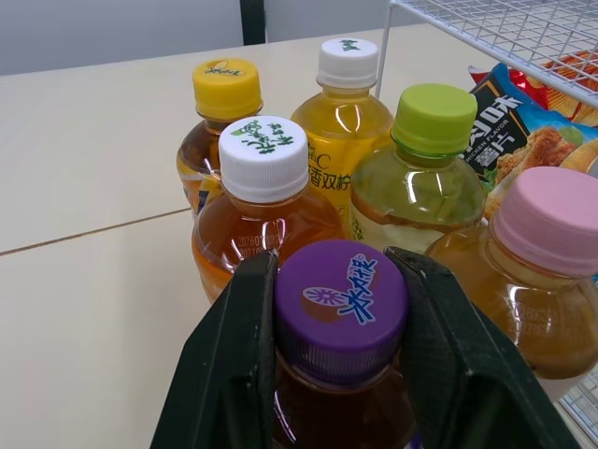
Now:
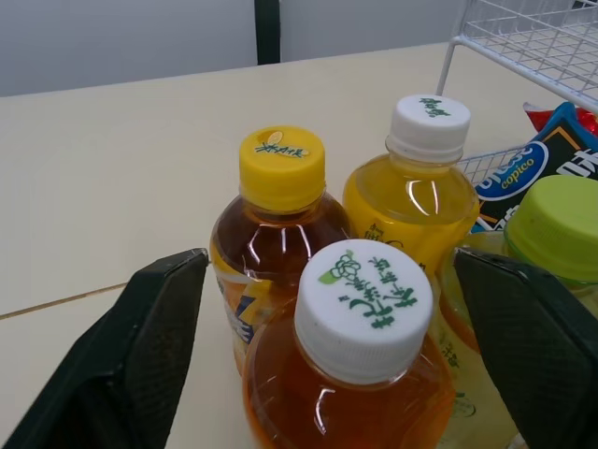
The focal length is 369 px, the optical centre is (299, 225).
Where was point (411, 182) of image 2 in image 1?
[338, 108]
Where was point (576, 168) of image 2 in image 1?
[494, 111]
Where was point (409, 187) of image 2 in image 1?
[336, 111]
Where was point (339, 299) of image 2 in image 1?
[241, 142]
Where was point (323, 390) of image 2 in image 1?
[243, 219]
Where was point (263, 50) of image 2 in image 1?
[246, 31]
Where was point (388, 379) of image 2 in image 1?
[277, 196]
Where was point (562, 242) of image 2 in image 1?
[418, 124]
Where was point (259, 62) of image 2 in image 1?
[245, 43]
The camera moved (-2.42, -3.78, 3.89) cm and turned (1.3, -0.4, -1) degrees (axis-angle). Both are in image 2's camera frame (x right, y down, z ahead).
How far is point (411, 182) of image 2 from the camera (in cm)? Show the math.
In image 1: (338, 108)
Lens distortion: small
Corrected for the turn = (338, 108) rotated by (-1.3, 0.4, 1) degrees = (342, 118)
Disparity in x = 342 - 411 = -69 px
Pixels from centre = 342 - 299 = 43 px
Depth = (focal length * move right - pixels from centre * move ahead) / disparity = (369 * (-2.42) - 43 * 3.89) / (-69) = (-892.98 - 167.27) / (-69) = -1060.25 / (-69) = 15.4 cm
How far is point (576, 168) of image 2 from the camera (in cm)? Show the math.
In image 1: (494, 111)
Lens distortion: small
Corrected for the turn = (494, 111) rotated by (-1.3, 0.4, 1) degrees = (498, 123)
Disparity in x = 498 - 576 = -78 px
Pixels from centre = 498 - 299 = 199 px
Depth = (focal length * move right - pixels from centre * move ahead) / disparity = (369 * (-2.42) - 199 * 3.89) / (-78) = (-892.98 - 774.11) / (-78) = -1667.09 / (-78) = 21.4 cm
